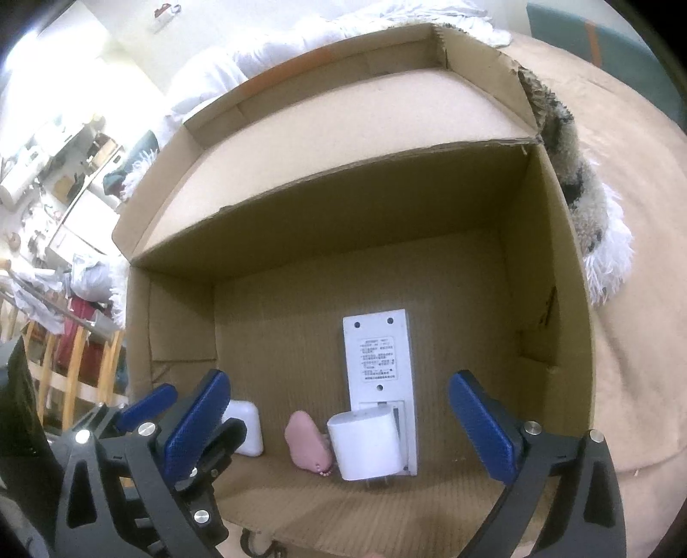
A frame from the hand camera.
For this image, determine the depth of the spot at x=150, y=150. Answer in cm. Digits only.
37.6
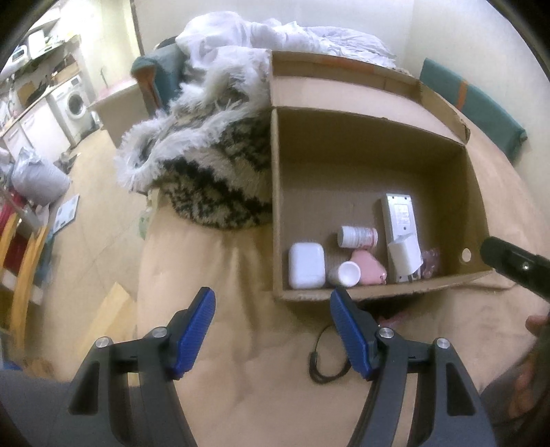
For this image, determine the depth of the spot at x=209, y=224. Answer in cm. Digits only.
28.4
